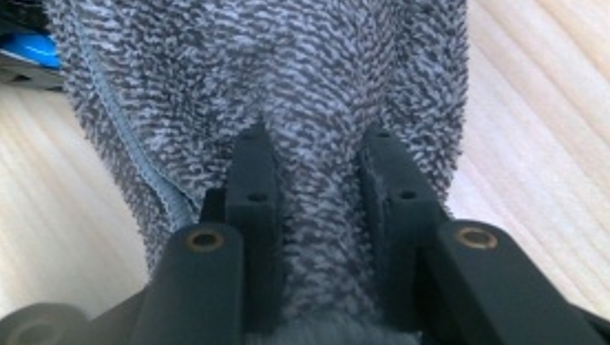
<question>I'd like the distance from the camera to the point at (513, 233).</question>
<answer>0.141 m.</answer>
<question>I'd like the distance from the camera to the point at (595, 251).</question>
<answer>0.141 m.</answer>
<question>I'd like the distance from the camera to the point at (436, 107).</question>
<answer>0.107 m.</answer>
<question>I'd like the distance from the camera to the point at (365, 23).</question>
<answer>0.097 m.</answer>
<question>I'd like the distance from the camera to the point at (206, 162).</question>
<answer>0.093 m.</answer>
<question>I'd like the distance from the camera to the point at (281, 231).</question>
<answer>0.081 m.</answer>
